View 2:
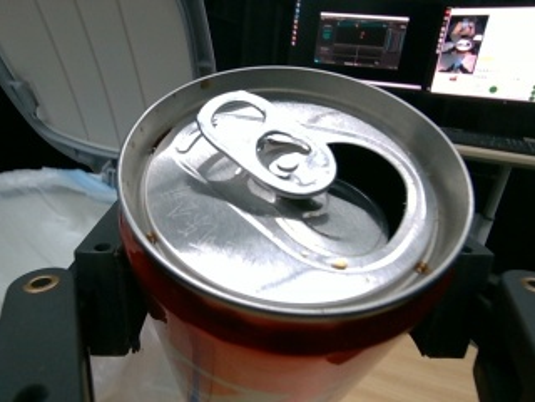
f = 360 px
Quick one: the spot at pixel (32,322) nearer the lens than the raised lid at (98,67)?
Yep
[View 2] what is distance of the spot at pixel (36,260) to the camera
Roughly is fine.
Approximately 287 millimetres
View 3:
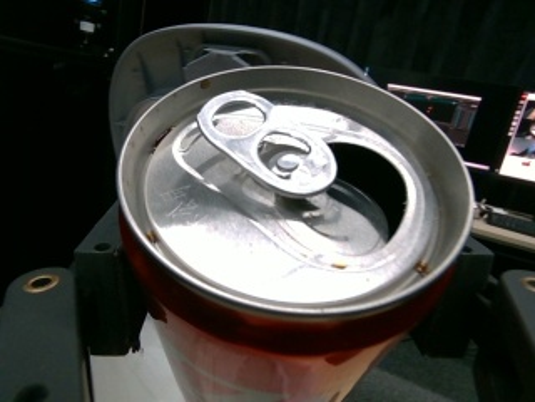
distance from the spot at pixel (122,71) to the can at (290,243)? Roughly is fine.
Approximately 186 millimetres
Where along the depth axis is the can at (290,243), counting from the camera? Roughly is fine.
Approximately 74 millimetres
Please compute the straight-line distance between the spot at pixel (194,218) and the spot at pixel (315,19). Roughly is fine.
Approximately 2127 millimetres
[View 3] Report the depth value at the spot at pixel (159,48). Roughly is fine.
Approximately 192 millimetres
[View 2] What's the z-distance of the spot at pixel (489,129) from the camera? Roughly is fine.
Approximately 1665 millimetres
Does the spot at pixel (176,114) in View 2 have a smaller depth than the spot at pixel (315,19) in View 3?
Yep
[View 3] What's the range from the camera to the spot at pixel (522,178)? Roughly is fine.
Approximately 1594 millimetres
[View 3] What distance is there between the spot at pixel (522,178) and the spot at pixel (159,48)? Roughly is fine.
Approximately 1784 millimetres
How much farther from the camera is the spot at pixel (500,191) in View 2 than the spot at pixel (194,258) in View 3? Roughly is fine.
1586 millimetres
